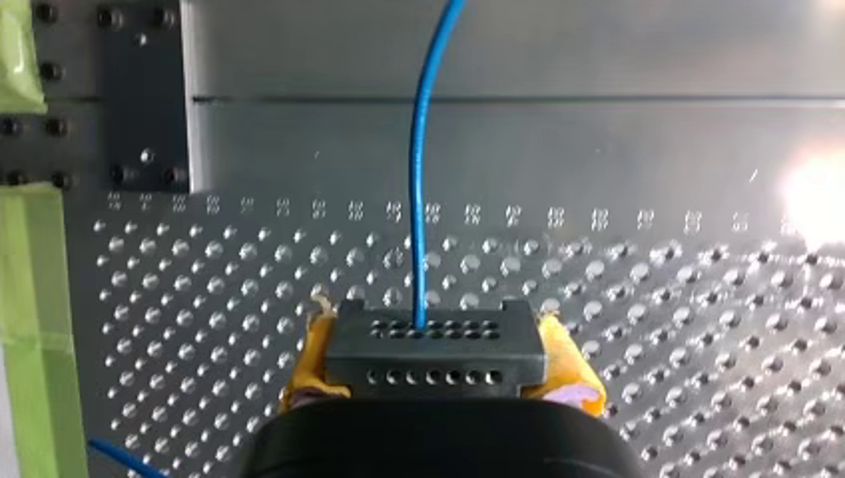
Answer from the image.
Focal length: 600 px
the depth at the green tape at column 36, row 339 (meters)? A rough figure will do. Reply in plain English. Roughly 0.36 m.
